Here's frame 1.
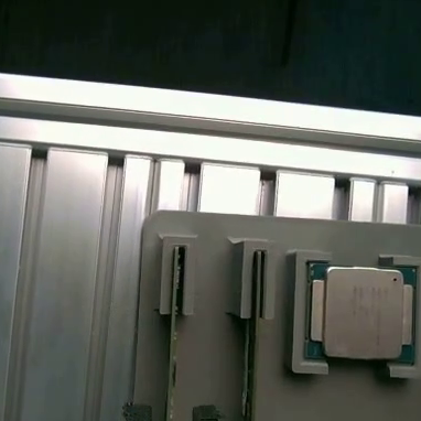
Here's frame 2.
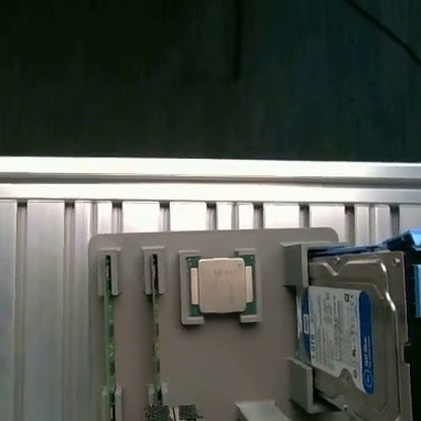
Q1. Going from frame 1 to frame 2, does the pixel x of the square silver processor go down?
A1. Yes

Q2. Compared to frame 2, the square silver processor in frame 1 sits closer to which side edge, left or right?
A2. Right

